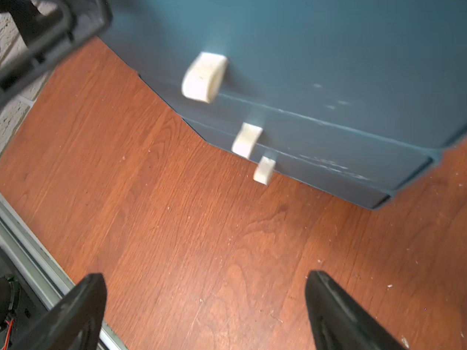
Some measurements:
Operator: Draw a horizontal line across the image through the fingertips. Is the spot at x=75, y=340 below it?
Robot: Yes.
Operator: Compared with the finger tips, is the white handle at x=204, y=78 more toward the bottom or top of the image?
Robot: Top.
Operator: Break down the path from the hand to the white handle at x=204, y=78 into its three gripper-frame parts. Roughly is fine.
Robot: 0 centimetres left, then 7 centimetres up, then 3 centimetres forward.
